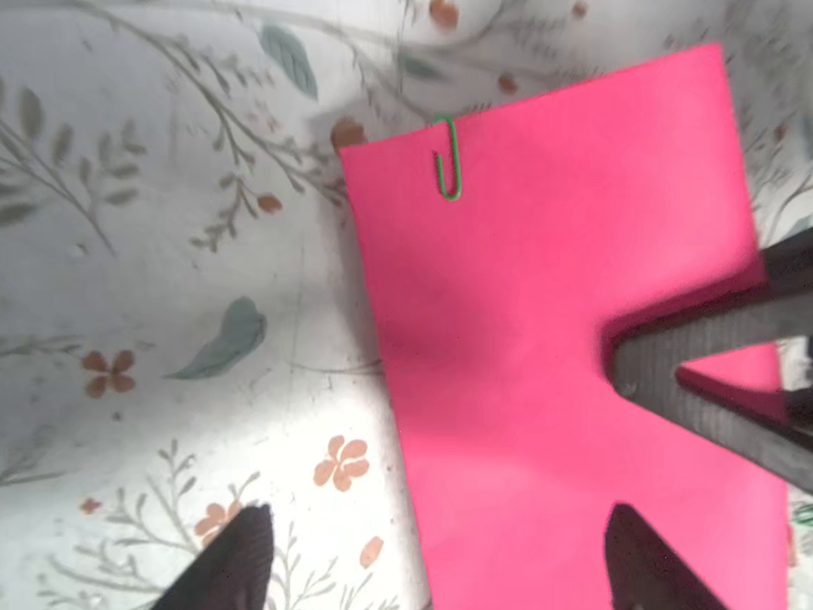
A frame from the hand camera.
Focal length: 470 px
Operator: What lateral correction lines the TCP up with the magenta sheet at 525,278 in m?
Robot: 0.023 meters to the right
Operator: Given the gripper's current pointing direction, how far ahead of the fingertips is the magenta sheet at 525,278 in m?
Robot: 0.043 meters
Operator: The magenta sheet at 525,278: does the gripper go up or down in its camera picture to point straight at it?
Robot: up
